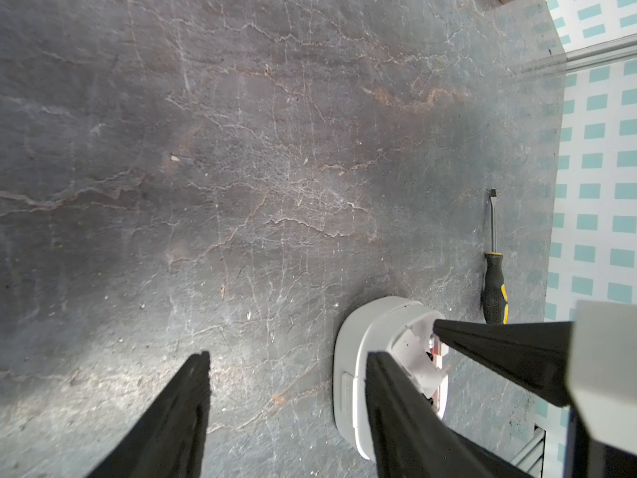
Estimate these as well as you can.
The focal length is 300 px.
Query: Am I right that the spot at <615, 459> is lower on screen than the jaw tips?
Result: yes
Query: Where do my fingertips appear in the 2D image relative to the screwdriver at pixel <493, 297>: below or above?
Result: below
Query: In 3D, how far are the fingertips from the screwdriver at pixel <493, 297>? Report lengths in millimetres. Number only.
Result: 360
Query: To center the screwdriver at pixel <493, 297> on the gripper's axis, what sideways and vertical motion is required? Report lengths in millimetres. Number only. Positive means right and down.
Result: [249, 162]
